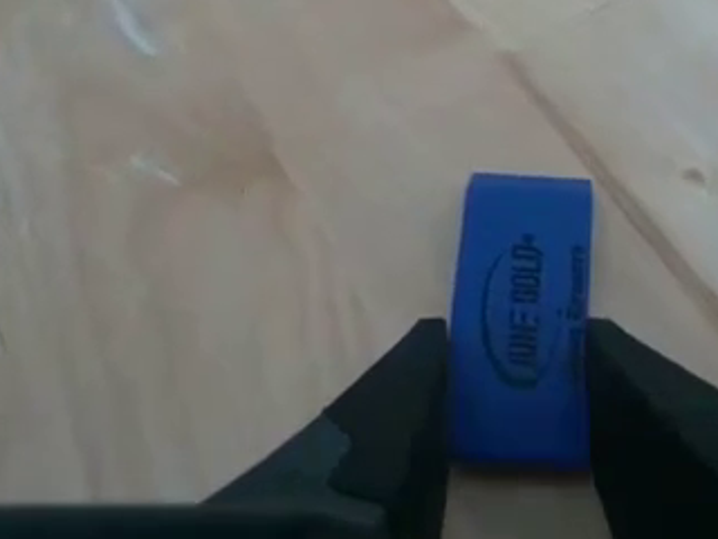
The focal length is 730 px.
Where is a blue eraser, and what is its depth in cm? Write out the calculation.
Position in the image: (523, 320)
Endpoints: (518, 465), (523, 175)
Apparent size = sqrt((523 - 518)^2 + (465 - 175)^2) = 290 px
Actual size ≈ 4.3 cm
Distance from the camera = focal length * actual size / apparent size = 730 * 4.3 / 290 = 10.8 cm
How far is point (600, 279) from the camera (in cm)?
10.9
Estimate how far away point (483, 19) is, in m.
0.13
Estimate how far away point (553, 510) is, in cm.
9.5
